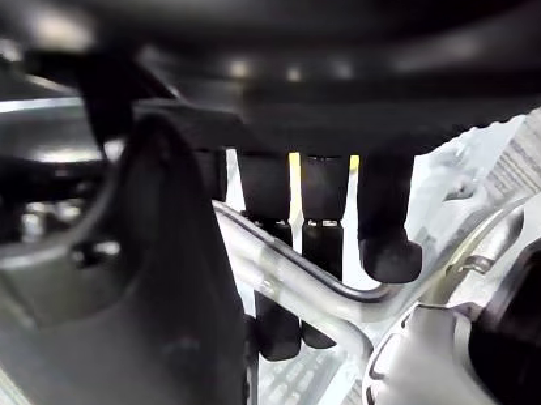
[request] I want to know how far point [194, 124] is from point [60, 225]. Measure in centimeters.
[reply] Best guess: 2.6 cm.
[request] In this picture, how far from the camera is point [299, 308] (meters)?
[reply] Around 0.118 m.
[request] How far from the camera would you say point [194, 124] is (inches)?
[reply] Looks like 2.6 in.
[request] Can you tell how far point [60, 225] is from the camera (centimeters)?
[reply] About 4.6 cm.
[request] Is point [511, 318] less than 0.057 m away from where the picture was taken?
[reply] No
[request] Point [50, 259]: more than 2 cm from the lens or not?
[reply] Yes
